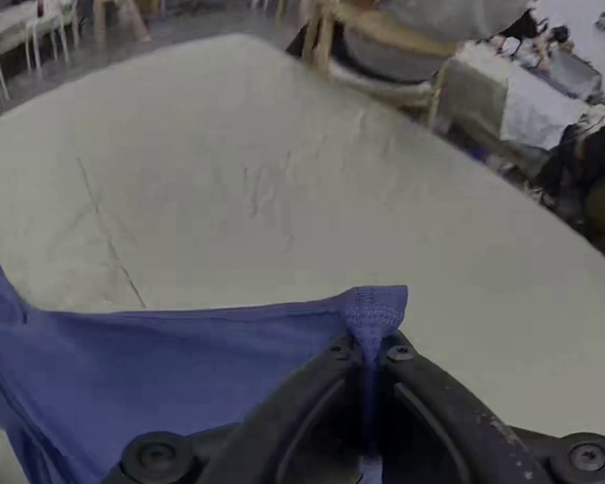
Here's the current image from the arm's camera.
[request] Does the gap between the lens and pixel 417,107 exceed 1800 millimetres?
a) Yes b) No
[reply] b
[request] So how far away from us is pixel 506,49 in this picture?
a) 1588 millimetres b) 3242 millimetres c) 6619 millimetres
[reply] a
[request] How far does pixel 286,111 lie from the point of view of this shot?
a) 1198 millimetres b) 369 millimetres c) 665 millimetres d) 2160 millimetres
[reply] c
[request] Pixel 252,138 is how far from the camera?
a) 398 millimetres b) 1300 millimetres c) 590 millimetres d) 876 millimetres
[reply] c
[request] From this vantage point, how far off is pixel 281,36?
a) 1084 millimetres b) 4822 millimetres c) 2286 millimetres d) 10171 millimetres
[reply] c
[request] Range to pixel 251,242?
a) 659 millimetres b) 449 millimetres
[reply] b
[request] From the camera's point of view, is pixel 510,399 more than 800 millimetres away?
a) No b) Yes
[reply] a
